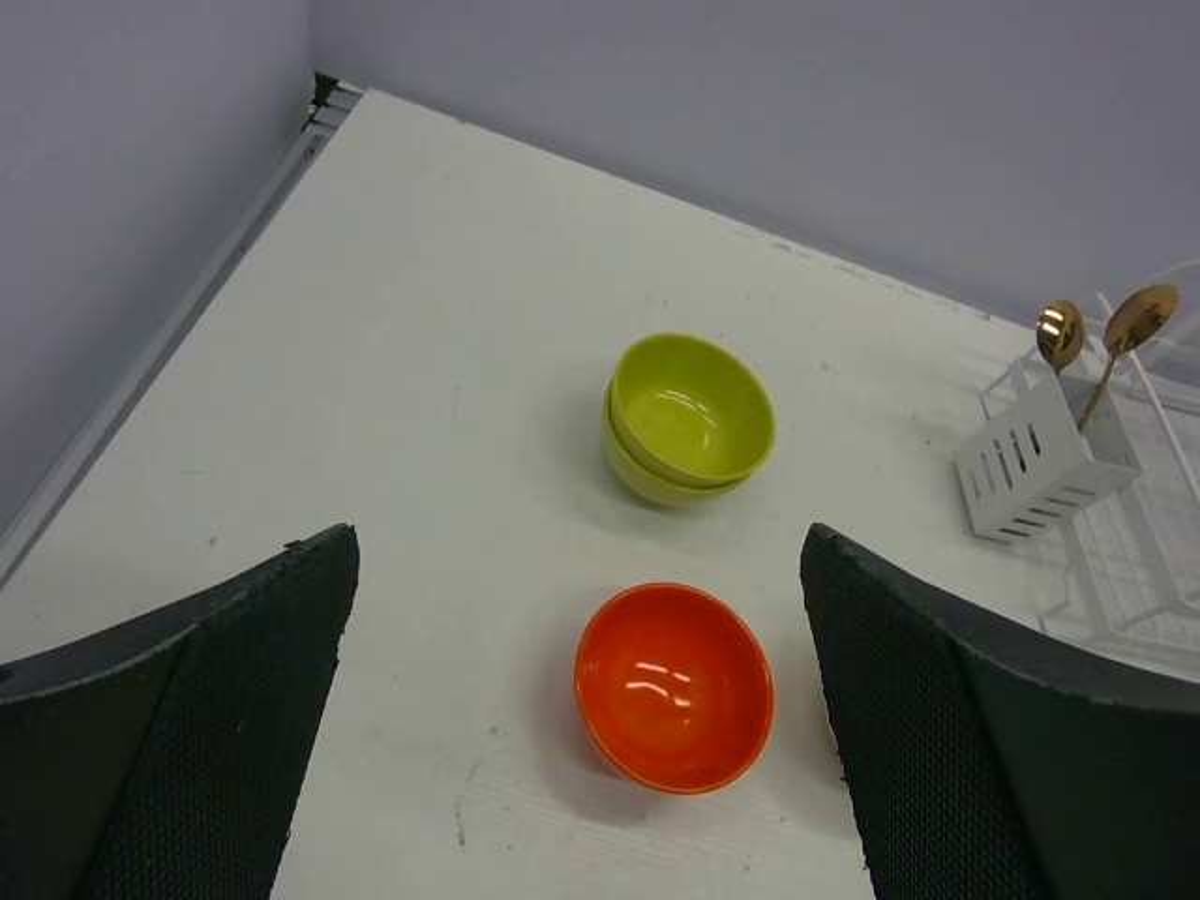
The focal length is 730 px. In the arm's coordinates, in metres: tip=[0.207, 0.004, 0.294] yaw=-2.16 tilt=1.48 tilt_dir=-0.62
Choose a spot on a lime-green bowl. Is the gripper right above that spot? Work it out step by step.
Lime-green bowl: at (690, 415)
Going straight down, the gripper lands at: (442, 825)
Gap right in the image ≈ 0.138 m
Gap up in the image ≈ 0.264 m
Image right, in the arm's axes = (cos(yaw), sin(yaw)) = (cos(-2.16), sin(-2.16)) = (-0.556, -0.831)
Image up, in the arm's axes = (-sin(yaw), cos(yaw)) = (0.831, -0.556)
Move = gap right · image right + gap up · image up = 0.138 · (-0.556, -0.831) + 0.264 · (0.831, -0.556) = (0.143, -0.261) m
Goal = tip + move = (0.207, 0.004) + (0.143, -0.261) = (0.350, -0.257) m
Distance to move = √(0.143² + (-0.261)²) = 0.298 m
Lined up (within 0.02 m)? 0.298 ≥ 0.02, so no
